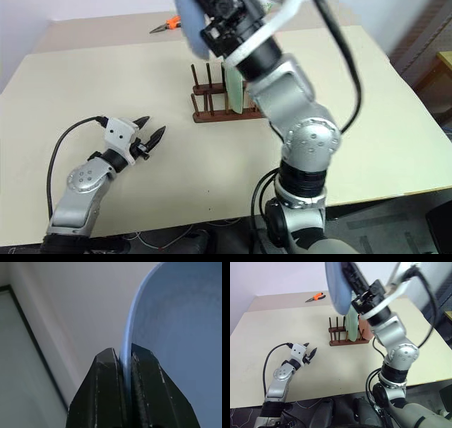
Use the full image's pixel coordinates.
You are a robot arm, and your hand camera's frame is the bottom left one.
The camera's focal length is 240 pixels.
lens-to-surface at (136, 358) distance - 7.8 cm
depth to the surface at (157, 388) - 6.9 cm
camera-to-surface at (184, 307) distance - 14.9 cm
camera-to-surface at (169, 316) distance - 13.8 cm
the surface at (116, 385) depth (from camera) - 6.9 cm
the surface at (140, 336) distance from viewpoint - 11.7 cm
the surface at (128, 324) z distance from camera - 9.2 cm
